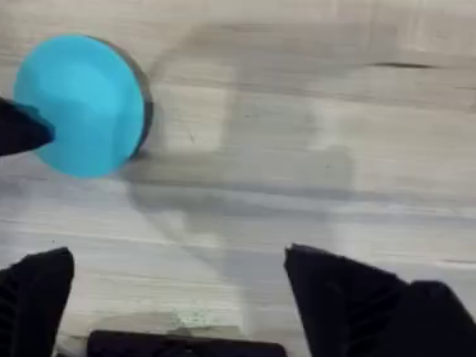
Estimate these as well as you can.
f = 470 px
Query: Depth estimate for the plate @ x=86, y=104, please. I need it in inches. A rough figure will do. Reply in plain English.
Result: Relative to the camera, the plate @ x=86, y=104 sits at a depth of 15 in.
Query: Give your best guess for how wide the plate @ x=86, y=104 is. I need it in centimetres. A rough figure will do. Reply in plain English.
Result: From the image, the width of the plate @ x=86, y=104 is estimated at 9 cm.
